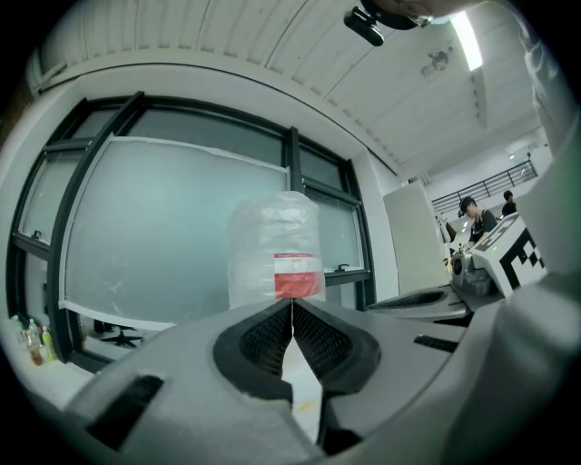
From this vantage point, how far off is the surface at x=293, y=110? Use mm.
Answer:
1068
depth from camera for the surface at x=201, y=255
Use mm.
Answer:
697
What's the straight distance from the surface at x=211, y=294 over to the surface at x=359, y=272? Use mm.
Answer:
1215
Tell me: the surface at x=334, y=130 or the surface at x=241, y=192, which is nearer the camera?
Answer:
surface at x=241, y=192
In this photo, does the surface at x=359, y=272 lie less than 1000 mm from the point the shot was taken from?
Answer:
No
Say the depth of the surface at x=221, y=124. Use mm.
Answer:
1036
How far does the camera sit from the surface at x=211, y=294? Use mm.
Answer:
672
